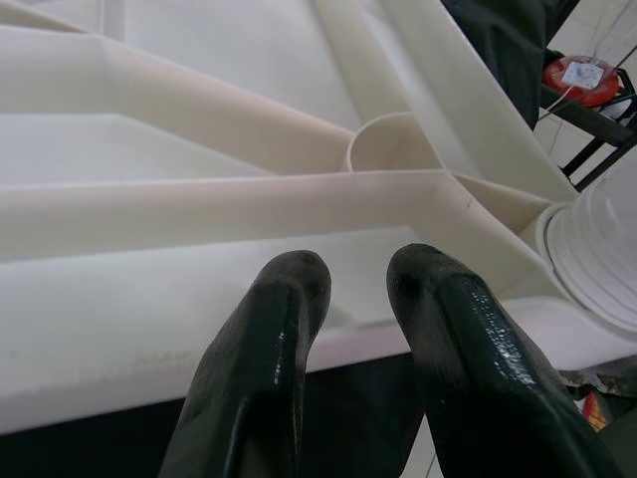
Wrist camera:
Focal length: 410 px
Question: Estimate depth: pixel (444, 280). I need it in cm. Tell me briefly.
Answer: 7.4 centimetres.

Question: If I'm looking through this camera, how far away is pixel (176, 249)? I need it in cm. Tell me briefly.
Answer: It's roughly 13.1 centimetres from the lens.

Question: If you stretched a string from pixel (385, 231) straight to pixel (431, 300), how long would it be? I need it in cm. Tell me briefly.
Answer: The distance is about 7.9 centimetres.

Question: How far away from the viewer does pixel (431, 300) sit? I need it in cm. Tell me briefly.
Answer: Estimated at 7.4 centimetres.

Question: Looking at this photo, what's the depth of pixel (434, 249)? I need it in cm. Tell me briefly.
Answer: 9.3 centimetres.

Question: Pick the nearer of pixel (446, 461) and pixel (385, 231). Tell me briefly.
Answer: Pixel (446, 461), it seems.

Question: Pixel (314, 291) is how far from the camera? I need it in cm. Tell me briefly.
Answer: The depth is 8.3 centimetres.

